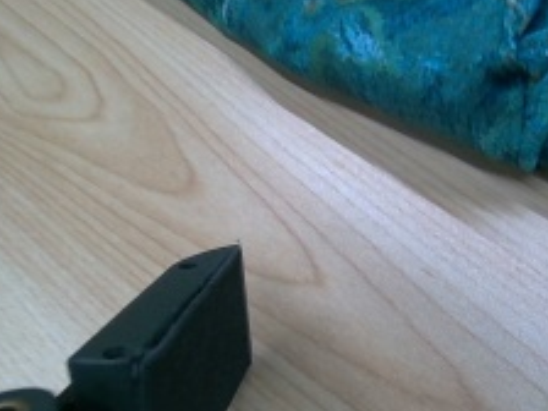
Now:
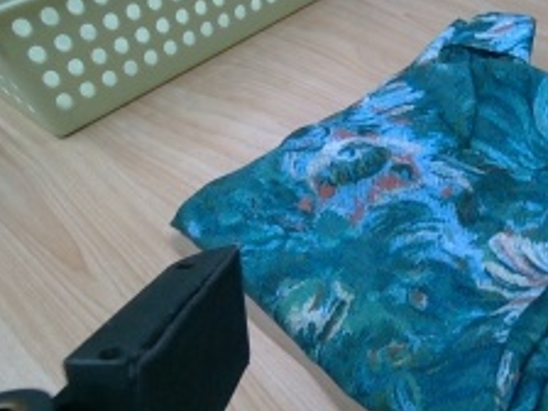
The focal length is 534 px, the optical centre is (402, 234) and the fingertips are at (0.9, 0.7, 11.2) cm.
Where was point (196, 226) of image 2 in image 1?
out of view
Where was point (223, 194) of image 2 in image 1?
out of view
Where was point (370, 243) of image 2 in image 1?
out of view
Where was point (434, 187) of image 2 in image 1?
out of view
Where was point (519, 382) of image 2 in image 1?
out of view
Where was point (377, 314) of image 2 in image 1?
out of view
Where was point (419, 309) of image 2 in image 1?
out of view
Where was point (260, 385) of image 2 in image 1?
[142, 65]
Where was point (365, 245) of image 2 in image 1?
out of view
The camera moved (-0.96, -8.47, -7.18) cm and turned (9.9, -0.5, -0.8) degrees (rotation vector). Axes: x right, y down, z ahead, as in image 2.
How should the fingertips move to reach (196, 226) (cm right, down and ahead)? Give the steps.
In image 1: out of view, so can't triangulate
Depth by eye ≈ 25.4 cm
Right of the camera = (x - centre x) · depth / focal length = (196 - 402) · 25.4 / 534 = -9.8 cm
Down from the camera = (y - centre y) · depth / focal length = (226 - 234) · 25.4 / 534 = -0.4 cm
Offset = (right, down, depth) - fingertips = (-9.8, -0.4, 25.4) - (0.9, 0.7, 11.2) = (-10.7, -1.1, 14.2) cm
Between the fingers? no
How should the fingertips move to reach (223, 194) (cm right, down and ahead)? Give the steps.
In image 1: out of view, so can't triangulate
Depth by eye ≈ 26.1 cm
Right of the camera = (x - centre x) · depth / focal length = (223 - 402) · 26.1 / 534 = -8.7 cm
Down from the camera = (y - centre y) · depth / focal length = (194 - 234) · 26.1 / 534 = -2.0 cm
Offset = (right, down, depth) - fingertips = (-8.7, -2.0, 26.1) - (0.9, 0.7, 11.2) = (-9.6, -2.7, 14.9) cm
Between the fingers? no
